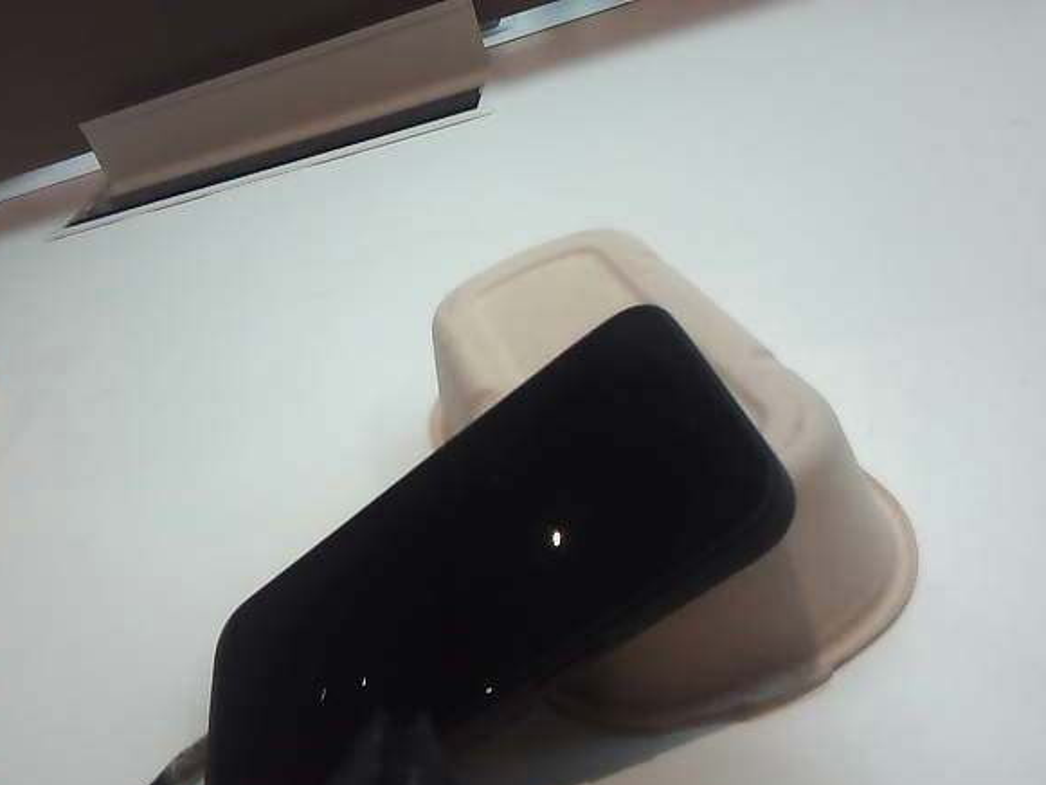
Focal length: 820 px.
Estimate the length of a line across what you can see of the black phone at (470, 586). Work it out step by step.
True size ≈ 16.1 cm
Endpoints: (207, 772), (734, 401)
Size in pixels = √((734 − 207)² + (772 − 401)²) = 644 px
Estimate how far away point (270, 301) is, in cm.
47.0
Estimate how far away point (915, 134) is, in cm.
38.1
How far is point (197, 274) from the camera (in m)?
0.54
